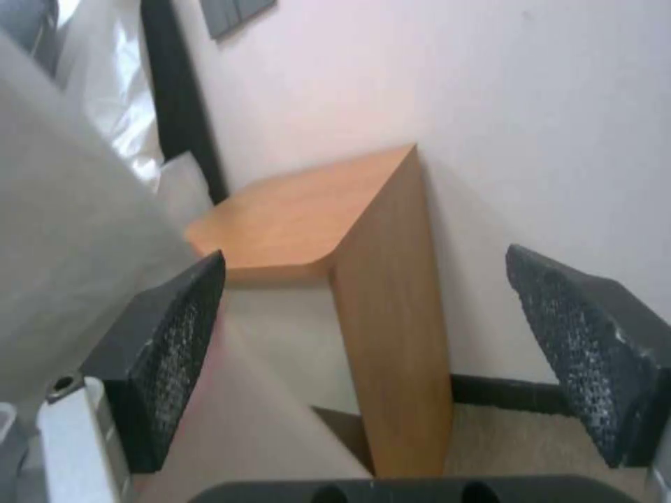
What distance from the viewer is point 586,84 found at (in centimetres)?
45.8

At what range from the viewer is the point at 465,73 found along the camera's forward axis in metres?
0.514

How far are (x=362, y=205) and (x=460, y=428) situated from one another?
46.5cm

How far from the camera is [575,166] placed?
19.71 inches

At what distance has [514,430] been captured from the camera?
2.123 ft

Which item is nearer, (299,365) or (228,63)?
(299,365)

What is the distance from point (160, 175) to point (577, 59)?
693 mm

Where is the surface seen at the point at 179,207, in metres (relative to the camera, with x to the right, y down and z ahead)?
(-0.314, -0.064, 0.679)

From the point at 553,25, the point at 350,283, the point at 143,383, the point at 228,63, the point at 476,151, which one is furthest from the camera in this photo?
the point at 228,63

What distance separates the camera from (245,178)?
2.547ft

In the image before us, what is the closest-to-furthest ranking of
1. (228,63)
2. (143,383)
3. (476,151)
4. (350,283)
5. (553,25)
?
1. (143,383)
2. (350,283)
3. (553,25)
4. (476,151)
5. (228,63)

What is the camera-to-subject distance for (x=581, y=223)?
526 millimetres

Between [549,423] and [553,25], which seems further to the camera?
[549,423]

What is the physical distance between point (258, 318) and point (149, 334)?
1.183 ft

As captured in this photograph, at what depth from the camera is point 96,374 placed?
0.072 meters

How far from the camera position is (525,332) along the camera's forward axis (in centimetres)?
63.3

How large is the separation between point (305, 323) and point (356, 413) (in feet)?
0.326

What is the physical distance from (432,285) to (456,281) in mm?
63

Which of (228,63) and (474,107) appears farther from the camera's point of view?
(228,63)

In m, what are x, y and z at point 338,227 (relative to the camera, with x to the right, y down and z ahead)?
(0.003, -0.019, 0.394)

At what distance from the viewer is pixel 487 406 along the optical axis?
0.704 meters

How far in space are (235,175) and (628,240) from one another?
0.744m

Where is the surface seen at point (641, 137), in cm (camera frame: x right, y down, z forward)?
(41.7, -11.4, 45.6)
